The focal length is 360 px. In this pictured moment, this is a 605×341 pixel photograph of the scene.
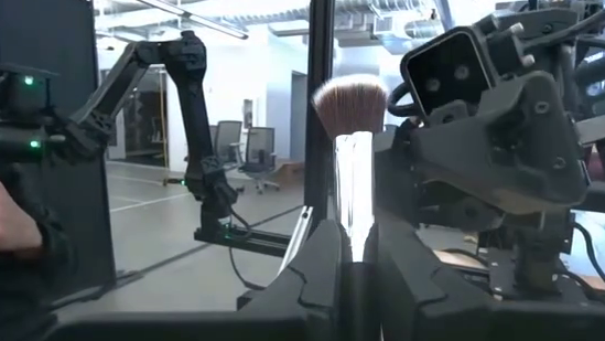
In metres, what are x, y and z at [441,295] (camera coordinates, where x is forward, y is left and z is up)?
(0.062, -0.025, -0.022)

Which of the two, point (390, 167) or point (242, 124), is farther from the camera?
point (242, 124)

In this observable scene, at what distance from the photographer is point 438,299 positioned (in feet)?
0.198

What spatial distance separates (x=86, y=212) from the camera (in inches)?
84.47

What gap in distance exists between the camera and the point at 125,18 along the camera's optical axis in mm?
4931

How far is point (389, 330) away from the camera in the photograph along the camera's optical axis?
78 millimetres

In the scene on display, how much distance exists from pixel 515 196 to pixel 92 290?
2527 mm

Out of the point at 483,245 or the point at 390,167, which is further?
the point at 483,245

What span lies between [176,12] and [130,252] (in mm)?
3347

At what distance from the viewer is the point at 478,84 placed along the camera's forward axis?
0.669 feet

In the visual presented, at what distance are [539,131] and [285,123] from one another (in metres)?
4.972

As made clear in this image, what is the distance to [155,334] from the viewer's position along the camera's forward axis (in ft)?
0.115

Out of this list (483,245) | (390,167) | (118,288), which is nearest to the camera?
(390,167)

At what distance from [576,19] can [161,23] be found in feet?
17.907

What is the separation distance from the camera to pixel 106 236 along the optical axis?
2248 millimetres

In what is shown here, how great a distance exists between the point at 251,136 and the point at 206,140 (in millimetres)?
3909

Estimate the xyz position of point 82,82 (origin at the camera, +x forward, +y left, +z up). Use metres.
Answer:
(1.946, 1.167, 0.468)

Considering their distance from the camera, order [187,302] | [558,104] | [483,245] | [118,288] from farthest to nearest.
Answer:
[118,288] → [187,302] → [483,245] → [558,104]

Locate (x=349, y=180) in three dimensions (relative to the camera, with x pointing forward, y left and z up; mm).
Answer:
(110, -15, -3)

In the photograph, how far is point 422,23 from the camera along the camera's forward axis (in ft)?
15.442

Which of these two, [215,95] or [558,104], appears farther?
[215,95]

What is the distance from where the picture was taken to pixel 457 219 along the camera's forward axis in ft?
0.656

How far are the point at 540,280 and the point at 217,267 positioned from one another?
237.3 centimetres
